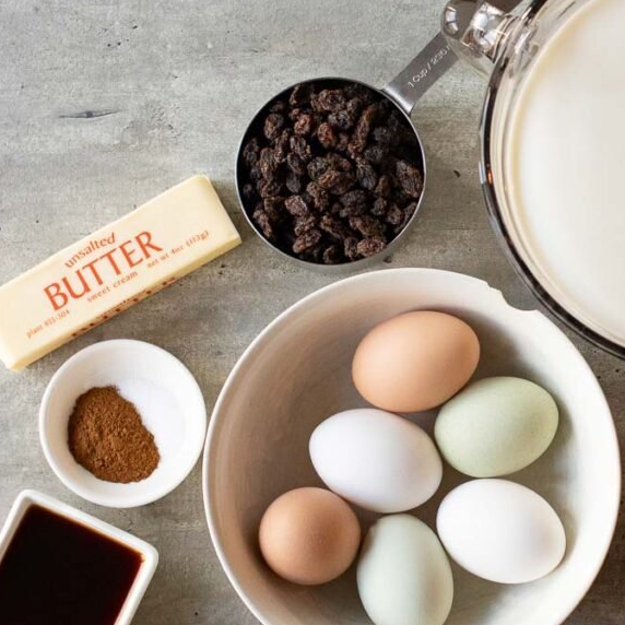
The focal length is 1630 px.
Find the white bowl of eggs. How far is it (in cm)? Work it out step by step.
Pixel: (411, 475)
Edges: (236, 365), (586, 590)
Apparent size = sqrt((586 - 236)^2 + (590 - 365)^2) = 416 px
Real size: about 17.9 cm
Distance = focal length * real size / apparent size = 1630 * 17.9 / 416 = 70.1 cm
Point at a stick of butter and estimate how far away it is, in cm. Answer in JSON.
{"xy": [106, 273], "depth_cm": 74.2}
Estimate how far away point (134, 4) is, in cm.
75.9
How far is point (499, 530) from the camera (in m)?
0.692
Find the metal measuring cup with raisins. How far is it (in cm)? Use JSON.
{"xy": [348, 152], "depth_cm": 72.6}
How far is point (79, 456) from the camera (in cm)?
74.7
